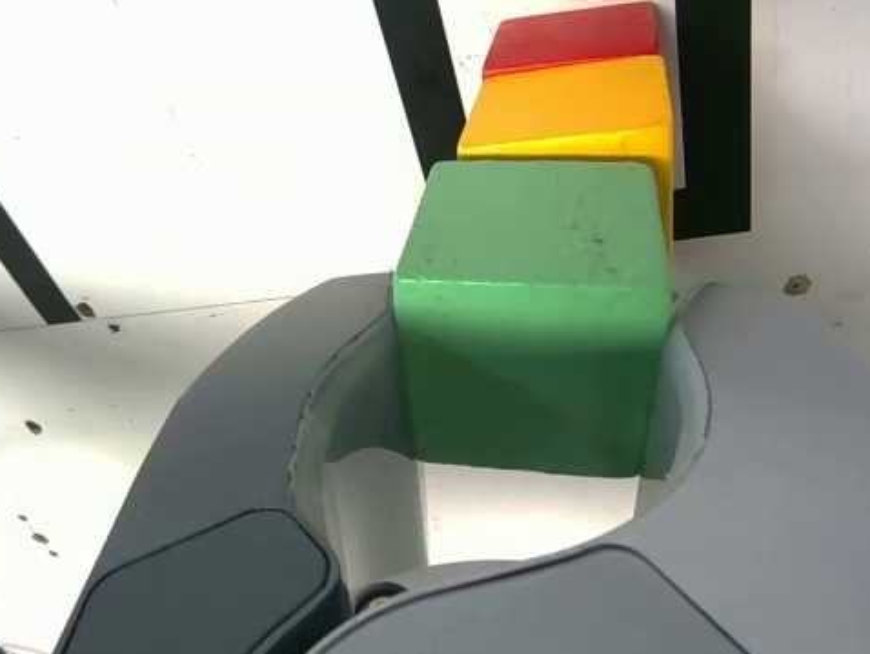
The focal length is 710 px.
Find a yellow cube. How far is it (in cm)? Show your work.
Position in the image: (605, 108)
Endpoints: (459, 151), (672, 151)
Span in pixels = 672 − 459 = 213 px
True span ≈ 3.8 cm
Distance from the camera = focal length × true span / span in pixels = 710 × 3.8 / 213 = 12.7 cm
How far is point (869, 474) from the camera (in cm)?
6.8
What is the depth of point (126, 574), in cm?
7.1
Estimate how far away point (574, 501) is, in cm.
31.8
